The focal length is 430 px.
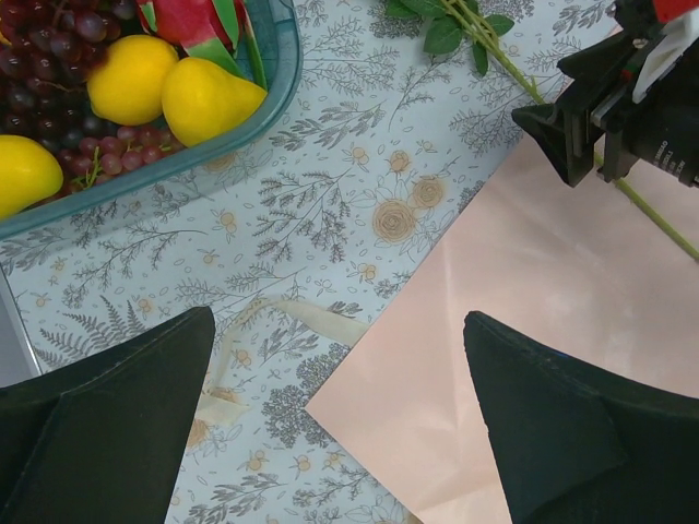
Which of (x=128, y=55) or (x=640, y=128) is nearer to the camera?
(x=640, y=128)

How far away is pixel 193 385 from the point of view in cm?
13.1

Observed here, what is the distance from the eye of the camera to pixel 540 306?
1.280 feet

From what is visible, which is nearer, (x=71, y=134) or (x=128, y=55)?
(x=128, y=55)

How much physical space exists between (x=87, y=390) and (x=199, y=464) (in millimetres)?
389

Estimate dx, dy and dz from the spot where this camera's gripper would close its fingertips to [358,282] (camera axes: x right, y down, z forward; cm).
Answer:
(1.8, -0.3, 25.2)

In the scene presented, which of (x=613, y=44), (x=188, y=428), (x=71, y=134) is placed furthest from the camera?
(x=71, y=134)

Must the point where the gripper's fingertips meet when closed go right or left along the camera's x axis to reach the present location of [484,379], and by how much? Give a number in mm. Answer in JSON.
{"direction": "right", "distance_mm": 44}

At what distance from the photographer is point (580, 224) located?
0.386 metres

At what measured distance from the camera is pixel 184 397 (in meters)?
0.123

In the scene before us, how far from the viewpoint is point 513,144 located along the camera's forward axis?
0.390 meters

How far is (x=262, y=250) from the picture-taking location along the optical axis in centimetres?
40.7

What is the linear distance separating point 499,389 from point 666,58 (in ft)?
0.643

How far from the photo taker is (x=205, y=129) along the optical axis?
0.337 metres

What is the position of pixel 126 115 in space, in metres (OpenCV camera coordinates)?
(-0.185, -0.130, 0.366)

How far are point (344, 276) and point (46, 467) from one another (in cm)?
34.0

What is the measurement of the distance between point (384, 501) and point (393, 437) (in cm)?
6.4

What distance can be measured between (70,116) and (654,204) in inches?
20.69

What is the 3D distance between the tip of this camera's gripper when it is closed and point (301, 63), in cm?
24.8

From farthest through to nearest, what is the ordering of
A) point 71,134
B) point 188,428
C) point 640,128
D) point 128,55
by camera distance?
point 71,134 > point 128,55 > point 640,128 > point 188,428

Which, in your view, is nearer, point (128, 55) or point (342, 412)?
point (128, 55)

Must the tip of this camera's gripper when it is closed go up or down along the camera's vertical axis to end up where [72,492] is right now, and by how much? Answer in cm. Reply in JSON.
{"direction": "down", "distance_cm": 2.1}

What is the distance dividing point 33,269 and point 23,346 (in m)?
0.079

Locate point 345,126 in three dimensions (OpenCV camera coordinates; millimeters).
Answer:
(4, -131, 400)

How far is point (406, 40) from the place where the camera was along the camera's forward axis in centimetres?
39.5

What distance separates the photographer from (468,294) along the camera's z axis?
0.394 m

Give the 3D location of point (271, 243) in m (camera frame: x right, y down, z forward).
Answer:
(-0.066, -0.021, 0.406)
